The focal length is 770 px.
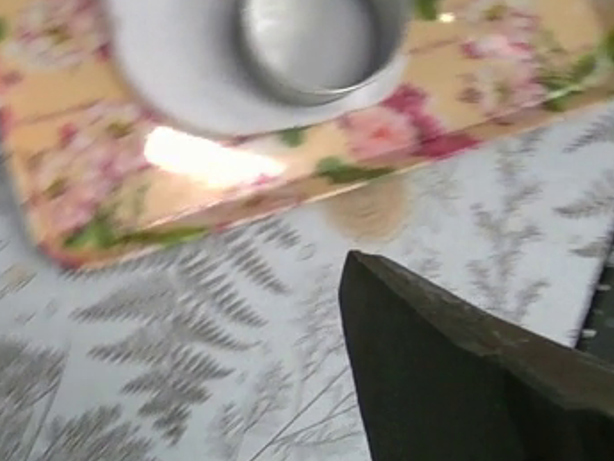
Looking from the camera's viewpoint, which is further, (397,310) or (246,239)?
(246,239)

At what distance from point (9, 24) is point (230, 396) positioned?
0.190 m

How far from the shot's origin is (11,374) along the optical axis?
0.311 metres

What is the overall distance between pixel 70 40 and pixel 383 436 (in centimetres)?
25.4

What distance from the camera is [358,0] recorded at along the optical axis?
14.05 inches

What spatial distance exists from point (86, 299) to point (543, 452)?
266 mm

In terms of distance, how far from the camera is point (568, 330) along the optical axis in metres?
0.384

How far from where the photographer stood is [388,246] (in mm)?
363

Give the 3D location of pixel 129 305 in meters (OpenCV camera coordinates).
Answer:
(-0.077, 0.033, 0.327)

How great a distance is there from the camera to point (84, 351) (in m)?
0.320

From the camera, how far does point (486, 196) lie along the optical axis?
37.8 centimetres

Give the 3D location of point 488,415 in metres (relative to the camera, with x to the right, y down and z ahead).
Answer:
(0.020, 0.021, 0.095)

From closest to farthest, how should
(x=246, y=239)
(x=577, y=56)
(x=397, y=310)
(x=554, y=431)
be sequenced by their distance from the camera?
(x=554, y=431)
(x=397, y=310)
(x=246, y=239)
(x=577, y=56)

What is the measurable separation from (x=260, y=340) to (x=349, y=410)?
0.049 m

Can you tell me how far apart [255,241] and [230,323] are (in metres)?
0.038

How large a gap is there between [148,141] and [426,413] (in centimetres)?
24.2

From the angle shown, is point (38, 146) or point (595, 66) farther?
point (595, 66)

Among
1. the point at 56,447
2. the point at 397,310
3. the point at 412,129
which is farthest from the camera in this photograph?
the point at 412,129

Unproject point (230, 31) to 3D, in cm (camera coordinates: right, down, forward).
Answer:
(-3.4, -8.8, 33.6)

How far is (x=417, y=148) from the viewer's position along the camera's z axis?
36.3cm

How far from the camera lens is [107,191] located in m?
0.324

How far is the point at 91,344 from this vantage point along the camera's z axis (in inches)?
12.65

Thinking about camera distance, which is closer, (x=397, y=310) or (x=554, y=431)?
(x=554, y=431)
